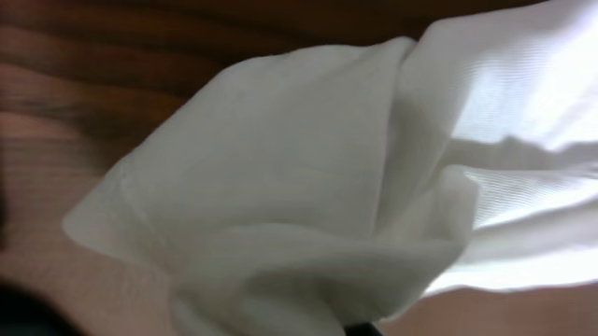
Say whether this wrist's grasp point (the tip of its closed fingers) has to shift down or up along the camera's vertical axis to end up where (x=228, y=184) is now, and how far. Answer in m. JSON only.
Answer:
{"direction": "up", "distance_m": 0.029}

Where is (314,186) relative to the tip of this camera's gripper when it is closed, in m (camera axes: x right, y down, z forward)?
(0.005, -0.028, 0.008)

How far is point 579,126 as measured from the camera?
0.126m

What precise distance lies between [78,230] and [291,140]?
0.250 ft

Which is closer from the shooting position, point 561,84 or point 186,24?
point 186,24

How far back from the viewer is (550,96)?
4.52 inches

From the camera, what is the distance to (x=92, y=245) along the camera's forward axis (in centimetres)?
10.3

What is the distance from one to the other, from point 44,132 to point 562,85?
17.6 cm

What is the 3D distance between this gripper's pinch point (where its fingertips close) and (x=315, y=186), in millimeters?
29

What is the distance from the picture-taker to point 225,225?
9.5cm

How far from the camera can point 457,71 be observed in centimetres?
10.2

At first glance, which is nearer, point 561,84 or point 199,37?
point 199,37

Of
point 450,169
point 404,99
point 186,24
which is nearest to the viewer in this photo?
point 186,24

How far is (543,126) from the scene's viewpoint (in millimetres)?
123

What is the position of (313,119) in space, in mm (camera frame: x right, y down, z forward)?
(4, -16, 99)

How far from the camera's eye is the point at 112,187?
0.093 meters

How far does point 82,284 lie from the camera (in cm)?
11.0

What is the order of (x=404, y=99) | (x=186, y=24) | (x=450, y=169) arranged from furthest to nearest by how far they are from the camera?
(x=450, y=169) > (x=404, y=99) > (x=186, y=24)

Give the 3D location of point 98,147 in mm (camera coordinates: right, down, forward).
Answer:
(-62, -6, 92)

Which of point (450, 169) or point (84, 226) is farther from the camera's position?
point (450, 169)

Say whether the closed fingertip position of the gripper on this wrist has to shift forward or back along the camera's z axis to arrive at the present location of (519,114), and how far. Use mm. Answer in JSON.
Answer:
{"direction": "forward", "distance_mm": 22}

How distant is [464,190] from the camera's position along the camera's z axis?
129 mm

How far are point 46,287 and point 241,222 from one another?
0.077 m

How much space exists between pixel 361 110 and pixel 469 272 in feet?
0.388

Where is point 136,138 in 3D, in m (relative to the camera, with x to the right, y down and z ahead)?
(-0.051, -0.009, 0.093)

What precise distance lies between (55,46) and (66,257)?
7.0 centimetres
